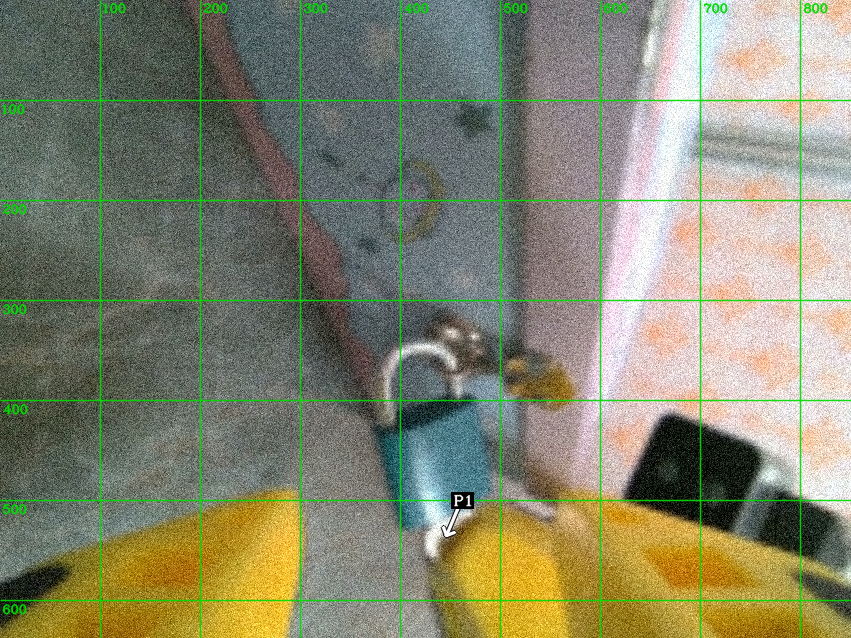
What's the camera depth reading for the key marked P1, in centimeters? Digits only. 13.0
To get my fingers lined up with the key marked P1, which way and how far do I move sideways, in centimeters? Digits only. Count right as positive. 0.5
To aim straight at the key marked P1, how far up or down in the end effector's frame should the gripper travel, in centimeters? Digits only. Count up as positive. -3.3
